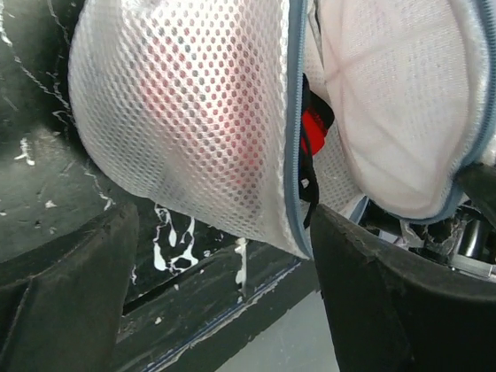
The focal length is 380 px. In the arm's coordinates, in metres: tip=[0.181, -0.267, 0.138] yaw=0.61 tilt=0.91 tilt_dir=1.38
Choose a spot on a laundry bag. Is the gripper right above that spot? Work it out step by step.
Laundry bag: pixel (283, 68)
Going straight down, the gripper lands at: (147, 175)
Offset right in the picture ~ 0.021 m
Offset up in the picture ~ 0.053 m
Picture right, in the arm's axes = (cos(yaw), sin(yaw)) = (cos(0.61), sin(0.61)) = (0.820, 0.573)
Picture up, in the arm's axes = (-sin(yaw), cos(yaw)) = (-0.573, 0.820)
Move = offset right * picture right + offset up * picture up = 0.021 * (0.820, 0.573) + 0.053 * (-0.573, 0.820) = (-0.013, 0.055) m
New position = tip + move = (0.181, -0.267) + (-0.013, 0.055) = (0.168, -0.212) m
Length of the move = sqrt((-0.013)**2 + 0.055**2) = 0.057 m
Lined up (within 0.02 m)? 0.057 >= 0.02, so no
